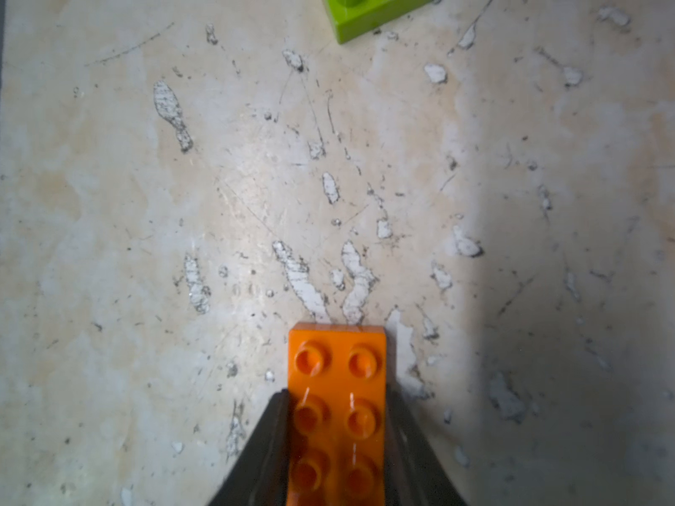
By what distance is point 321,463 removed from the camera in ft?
0.277

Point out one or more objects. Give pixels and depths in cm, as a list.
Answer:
- orange oblong lego brick (338, 372): 8.8 cm

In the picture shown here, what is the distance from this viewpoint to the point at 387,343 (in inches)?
3.89

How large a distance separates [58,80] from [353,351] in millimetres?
152

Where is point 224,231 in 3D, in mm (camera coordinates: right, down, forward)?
(-42, -7, 103)

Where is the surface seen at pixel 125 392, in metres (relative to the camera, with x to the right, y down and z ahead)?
(-0.082, 0.050, 0.106)

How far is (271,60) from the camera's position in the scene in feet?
0.335

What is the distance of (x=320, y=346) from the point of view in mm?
88

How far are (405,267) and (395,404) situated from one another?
4.0cm

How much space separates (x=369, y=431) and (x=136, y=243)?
10.4 cm

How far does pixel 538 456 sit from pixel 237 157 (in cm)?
13.9

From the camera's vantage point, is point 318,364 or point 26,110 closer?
point 318,364

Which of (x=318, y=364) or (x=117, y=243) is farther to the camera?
(x=117, y=243)

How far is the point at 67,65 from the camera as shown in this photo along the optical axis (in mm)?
109

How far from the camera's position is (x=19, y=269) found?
0.361 ft

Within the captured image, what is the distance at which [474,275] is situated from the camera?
0.097 metres

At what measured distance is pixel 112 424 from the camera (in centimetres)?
10.7
